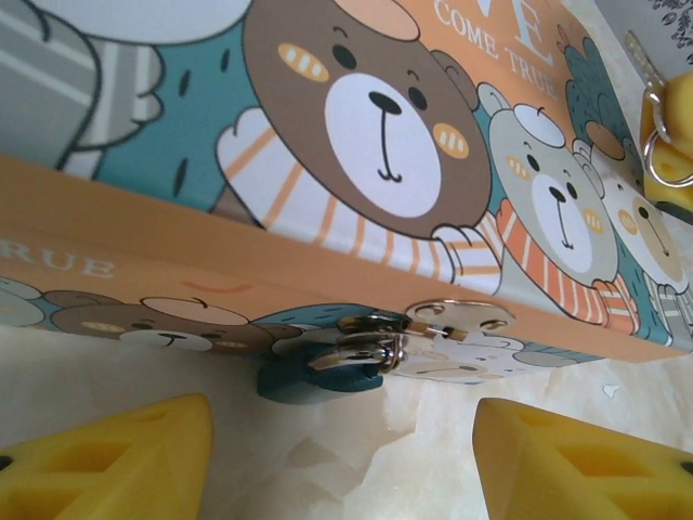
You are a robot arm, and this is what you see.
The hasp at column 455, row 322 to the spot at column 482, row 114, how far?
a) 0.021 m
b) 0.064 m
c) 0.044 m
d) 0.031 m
c
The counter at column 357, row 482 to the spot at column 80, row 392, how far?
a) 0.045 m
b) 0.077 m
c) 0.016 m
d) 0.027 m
b
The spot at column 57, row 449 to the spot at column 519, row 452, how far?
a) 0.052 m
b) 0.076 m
b
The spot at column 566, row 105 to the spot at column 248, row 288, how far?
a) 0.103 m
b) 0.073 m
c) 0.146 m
a
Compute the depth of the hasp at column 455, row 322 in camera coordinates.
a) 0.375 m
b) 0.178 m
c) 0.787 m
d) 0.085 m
d
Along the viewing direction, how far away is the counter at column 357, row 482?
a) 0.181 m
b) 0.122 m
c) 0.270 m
b
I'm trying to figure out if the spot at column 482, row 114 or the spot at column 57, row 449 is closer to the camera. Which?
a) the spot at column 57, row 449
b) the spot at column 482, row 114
a
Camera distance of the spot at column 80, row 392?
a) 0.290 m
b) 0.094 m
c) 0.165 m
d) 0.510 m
b
